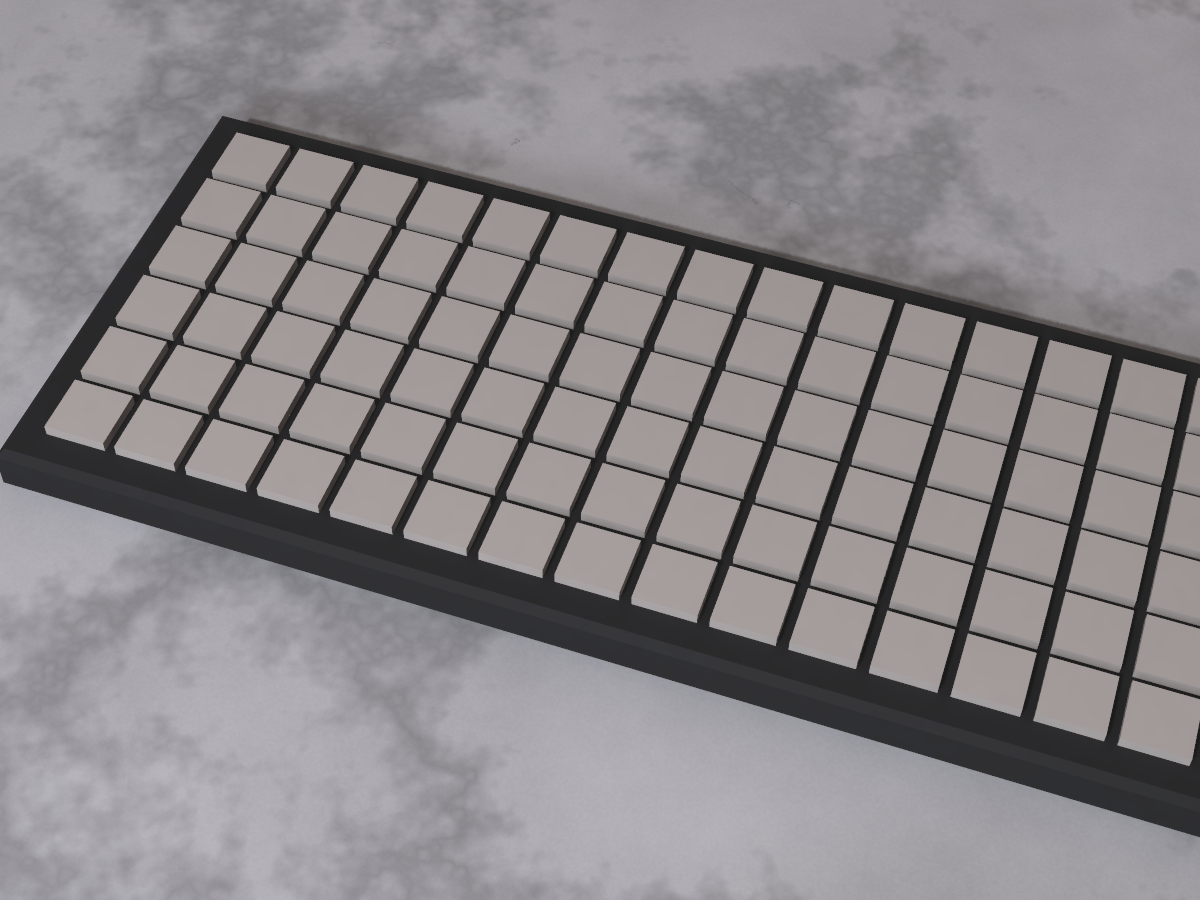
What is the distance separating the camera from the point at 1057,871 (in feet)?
1.52

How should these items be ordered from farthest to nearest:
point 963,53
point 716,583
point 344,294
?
point 963,53 > point 344,294 > point 716,583

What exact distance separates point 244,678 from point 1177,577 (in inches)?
8.65

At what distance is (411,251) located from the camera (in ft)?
1.82

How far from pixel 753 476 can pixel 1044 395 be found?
0.08m

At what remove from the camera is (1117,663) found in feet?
1.57

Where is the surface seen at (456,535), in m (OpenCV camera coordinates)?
(-0.034, 0.020, 0.498)

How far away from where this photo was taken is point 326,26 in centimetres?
63.6

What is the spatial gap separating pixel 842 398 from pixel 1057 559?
0.07 meters

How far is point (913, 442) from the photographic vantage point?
0.52 meters

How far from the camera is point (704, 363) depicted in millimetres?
536

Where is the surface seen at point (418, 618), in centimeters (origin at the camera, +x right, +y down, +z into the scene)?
(-4.3, 4.0, 50.4)

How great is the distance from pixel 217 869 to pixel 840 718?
0.470 ft

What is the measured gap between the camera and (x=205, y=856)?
46.4cm

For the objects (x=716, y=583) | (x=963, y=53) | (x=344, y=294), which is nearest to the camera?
(x=716, y=583)

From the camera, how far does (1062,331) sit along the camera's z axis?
545 mm

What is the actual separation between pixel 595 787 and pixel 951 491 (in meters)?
0.12

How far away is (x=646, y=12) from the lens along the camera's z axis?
0.64 meters

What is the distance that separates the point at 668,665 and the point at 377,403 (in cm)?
10.2

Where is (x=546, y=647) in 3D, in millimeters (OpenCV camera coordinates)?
(-13, 47, 499)

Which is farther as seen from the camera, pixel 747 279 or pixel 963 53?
pixel 963 53

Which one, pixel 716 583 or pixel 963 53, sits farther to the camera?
pixel 963 53
